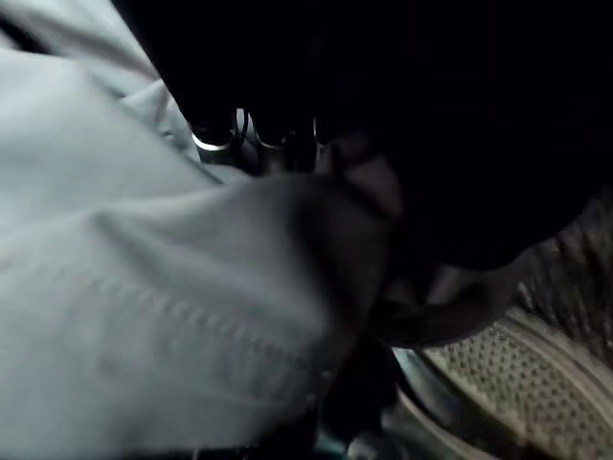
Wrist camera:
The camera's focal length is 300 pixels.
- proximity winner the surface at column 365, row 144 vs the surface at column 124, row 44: The surface at column 365, row 144
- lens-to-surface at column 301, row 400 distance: 2.4 inches
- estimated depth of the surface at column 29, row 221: 2.6 inches
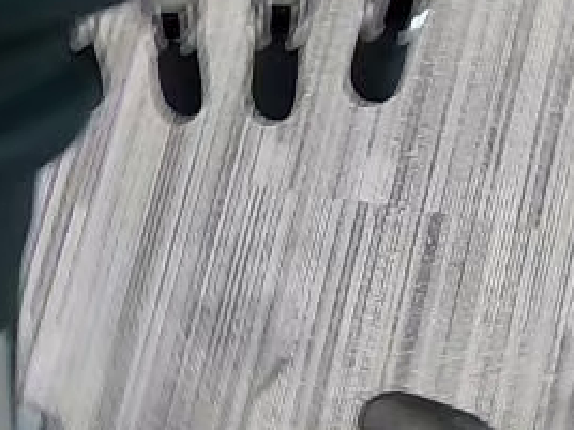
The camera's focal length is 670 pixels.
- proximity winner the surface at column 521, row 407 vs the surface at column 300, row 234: The surface at column 521, row 407
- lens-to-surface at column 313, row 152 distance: 28.0 inches
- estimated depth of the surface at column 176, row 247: 29.0 inches
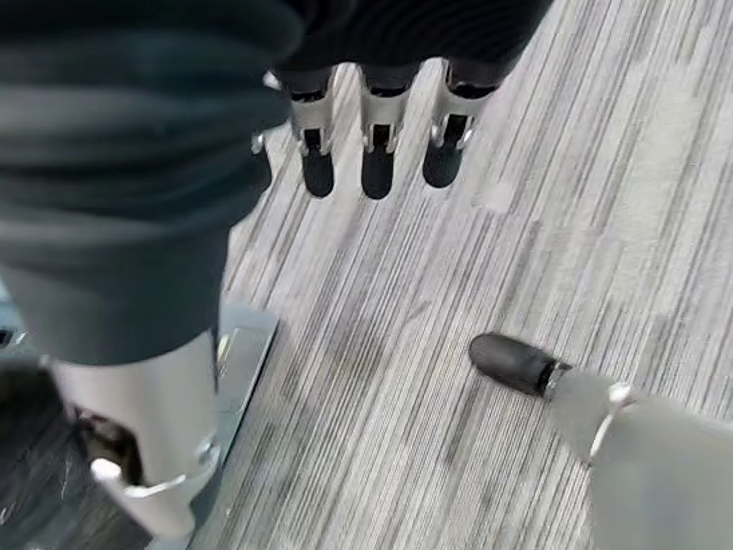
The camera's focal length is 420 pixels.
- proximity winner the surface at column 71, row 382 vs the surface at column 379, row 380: The surface at column 71, row 382
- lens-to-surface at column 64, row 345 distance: 2.3 inches
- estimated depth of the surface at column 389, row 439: 25.6 inches
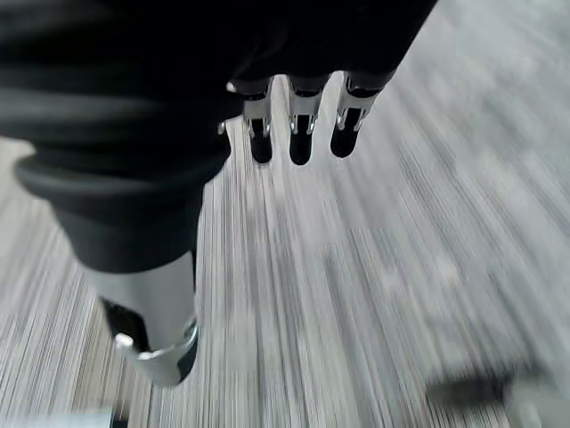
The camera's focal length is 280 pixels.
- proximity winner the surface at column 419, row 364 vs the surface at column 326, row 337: The surface at column 419, row 364
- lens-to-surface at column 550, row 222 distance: 20.9 inches
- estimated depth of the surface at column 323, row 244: 27.7 inches
